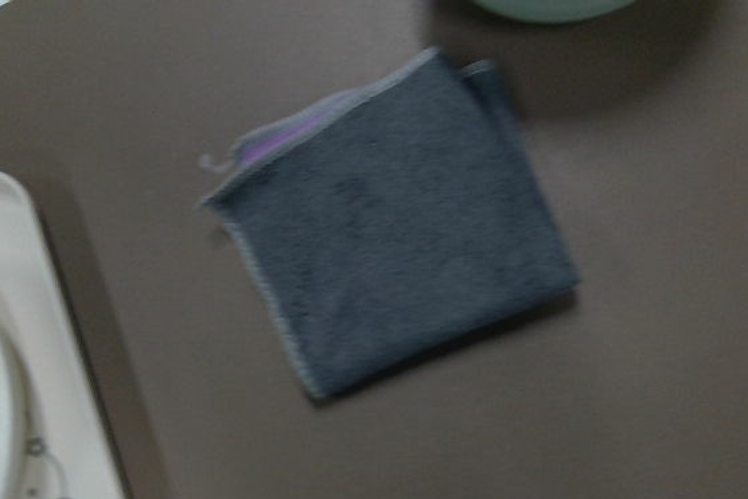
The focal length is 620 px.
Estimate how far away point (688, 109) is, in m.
0.270
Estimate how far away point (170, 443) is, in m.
0.291
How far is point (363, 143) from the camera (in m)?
0.286
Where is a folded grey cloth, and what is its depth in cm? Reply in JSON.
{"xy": [401, 222], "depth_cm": 27.8}
